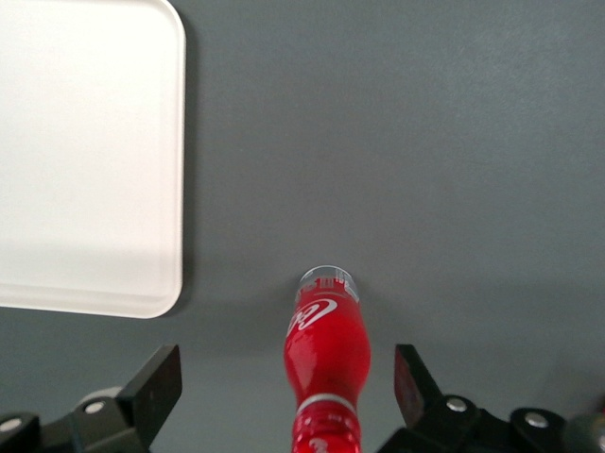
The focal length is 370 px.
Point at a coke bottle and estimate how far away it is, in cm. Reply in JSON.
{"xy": [326, 351], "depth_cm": 18.3}
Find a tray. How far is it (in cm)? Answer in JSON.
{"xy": [93, 68], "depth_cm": 29.7}
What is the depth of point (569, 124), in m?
0.294
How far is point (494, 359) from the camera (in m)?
0.328
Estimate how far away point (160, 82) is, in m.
0.297
